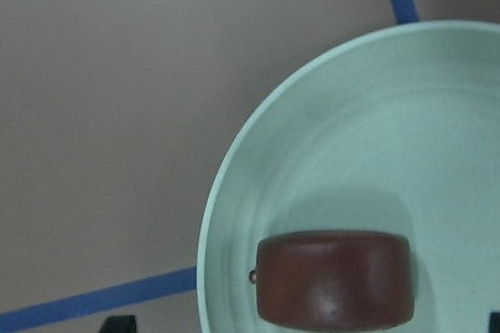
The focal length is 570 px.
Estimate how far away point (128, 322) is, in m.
0.140
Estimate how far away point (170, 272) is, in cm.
26.4
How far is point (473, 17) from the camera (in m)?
0.262
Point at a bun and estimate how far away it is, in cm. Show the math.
Position in the image: (336, 281)
Edge pixels: (251, 281), (412, 281)
Size in the image = 412 − 251 = 161 px
True size ≈ 6.3 cm
Depth = focal length × true size / size in the image = 570 × 6.3 / 161 = 22.3 cm
